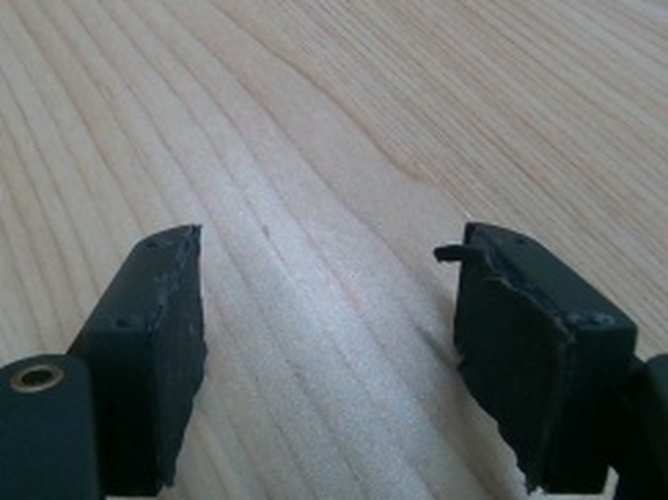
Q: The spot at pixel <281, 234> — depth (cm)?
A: It's 12cm away.
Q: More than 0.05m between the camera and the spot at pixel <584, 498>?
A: Yes.
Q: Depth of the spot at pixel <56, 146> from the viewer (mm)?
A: The spot at pixel <56, 146> sits about 132mm away.
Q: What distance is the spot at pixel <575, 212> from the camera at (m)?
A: It's roughly 0.13m from the lens.
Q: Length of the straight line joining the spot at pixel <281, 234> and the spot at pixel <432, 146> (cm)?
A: Straight line: 4cm.
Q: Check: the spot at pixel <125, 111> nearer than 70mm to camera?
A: No.
